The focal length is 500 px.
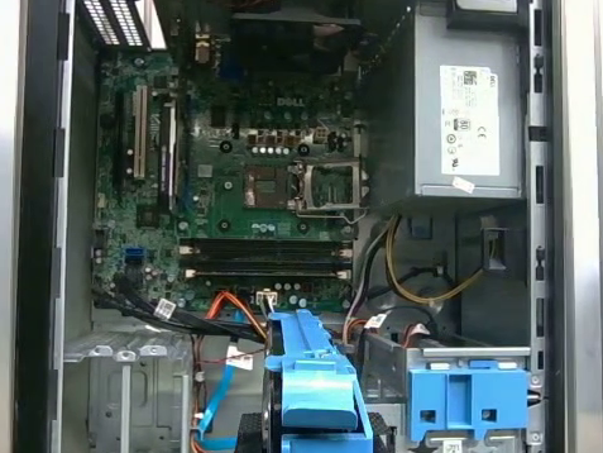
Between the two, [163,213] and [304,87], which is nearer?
[163,213]

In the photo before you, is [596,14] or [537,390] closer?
[537,390]

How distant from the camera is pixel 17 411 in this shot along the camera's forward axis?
0.950 ft

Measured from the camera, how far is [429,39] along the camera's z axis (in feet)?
1.194

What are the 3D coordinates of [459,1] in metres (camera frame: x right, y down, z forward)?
(0.109, -0.155, 0.356)

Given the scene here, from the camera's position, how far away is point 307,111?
49.1cm

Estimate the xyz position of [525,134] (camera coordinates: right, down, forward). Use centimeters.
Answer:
(15.7, -6.4, 36.2)

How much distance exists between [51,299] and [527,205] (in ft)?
1.066

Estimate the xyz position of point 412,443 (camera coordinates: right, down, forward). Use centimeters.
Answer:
(7.4, 14.5, 33.3)

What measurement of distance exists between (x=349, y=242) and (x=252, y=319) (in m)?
0.123

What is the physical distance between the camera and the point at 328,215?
0.475m

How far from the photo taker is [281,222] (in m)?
0.479

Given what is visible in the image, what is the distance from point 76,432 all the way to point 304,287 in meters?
0.232

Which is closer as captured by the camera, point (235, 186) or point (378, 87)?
point (378, 87)

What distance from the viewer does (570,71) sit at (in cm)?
55.7

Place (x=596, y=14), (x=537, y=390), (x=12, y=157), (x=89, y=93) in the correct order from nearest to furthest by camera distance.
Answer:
(x=537, y=390), (x=89, y=93), (x=12, y=157), (x=596, y=14)

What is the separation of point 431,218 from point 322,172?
120mm

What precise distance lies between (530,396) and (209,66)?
385 millimetres

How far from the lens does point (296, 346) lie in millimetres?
162

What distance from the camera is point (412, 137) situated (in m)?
0.362

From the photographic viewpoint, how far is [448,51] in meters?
0.365

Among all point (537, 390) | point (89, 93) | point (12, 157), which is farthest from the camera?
point (12, 157)

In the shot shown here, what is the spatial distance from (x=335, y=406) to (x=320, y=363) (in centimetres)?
1.9
